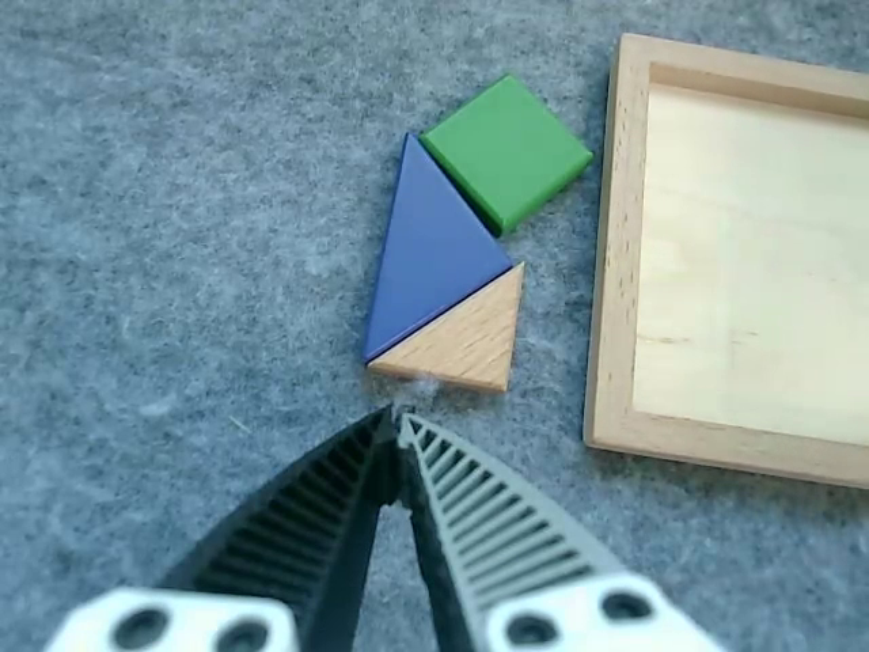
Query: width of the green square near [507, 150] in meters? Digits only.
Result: 0.033
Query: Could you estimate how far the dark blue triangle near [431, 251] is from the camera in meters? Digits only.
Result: 0.152
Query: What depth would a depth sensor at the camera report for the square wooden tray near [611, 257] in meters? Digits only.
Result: 0.160
